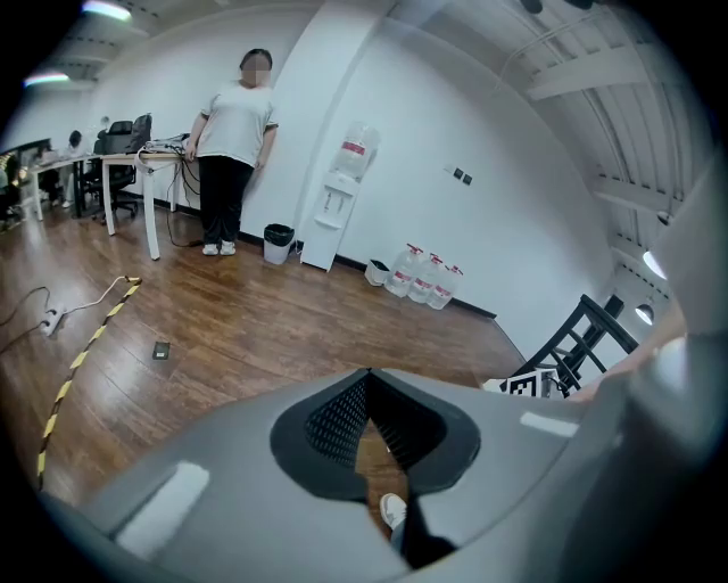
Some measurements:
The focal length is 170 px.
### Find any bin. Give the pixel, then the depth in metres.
(279,241), 1.29 meters

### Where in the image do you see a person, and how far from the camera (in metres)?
(233,149), 0.77 meters

